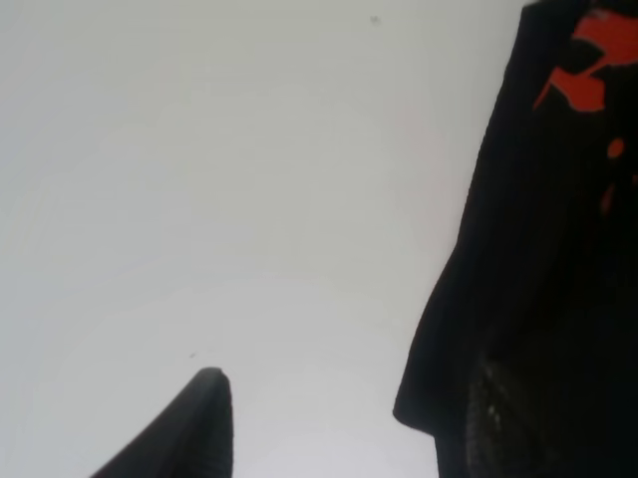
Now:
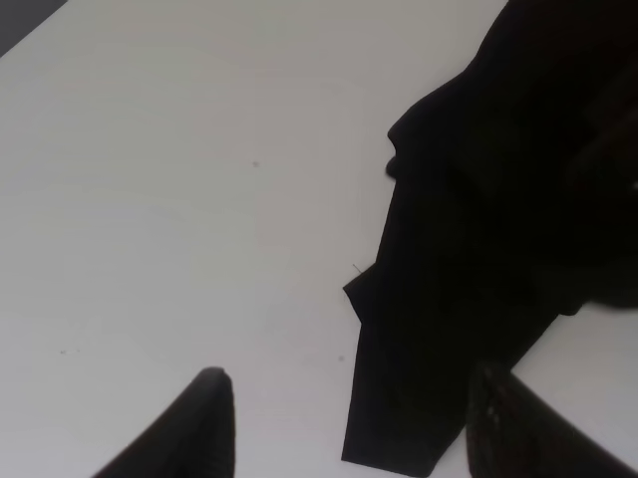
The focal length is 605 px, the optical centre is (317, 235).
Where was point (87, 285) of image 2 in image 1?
[193, 285]
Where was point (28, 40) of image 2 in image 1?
out of view
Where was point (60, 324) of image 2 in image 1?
[175, 342]
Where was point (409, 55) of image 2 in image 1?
out of view
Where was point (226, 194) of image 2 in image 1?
[343, 112]
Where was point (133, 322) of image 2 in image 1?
[263, 325]
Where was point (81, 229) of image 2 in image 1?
[166, 212]
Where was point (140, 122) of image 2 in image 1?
[198, 40]
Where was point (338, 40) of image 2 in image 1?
out of view
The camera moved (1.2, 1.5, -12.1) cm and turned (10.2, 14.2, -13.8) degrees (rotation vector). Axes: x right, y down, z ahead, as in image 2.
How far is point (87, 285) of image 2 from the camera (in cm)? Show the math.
Same point in image 1: (193, 285)
Lens distortion: small
With the camera's turn undone = (193, 285) rotated by (-10.2, -14.2, 13.8) degrees = (-4, 351)
Parallax in x = -4 - 87 = -91 px
Pixels from centre = -4 - 317 = -321 px
Depth = (focal length * move right - pixels from centre * move ahead) / parallax = (605 * 1.2 - (-321) * (-12.1)) / (-91) = (726 - 3884.1) / (-91) = -3158.1 / (-91) = 34.7 cm
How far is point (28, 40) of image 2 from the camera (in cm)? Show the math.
Same point in image 1: out of view, so can't triangulate
Estimated depth ≈ 39.4 cm
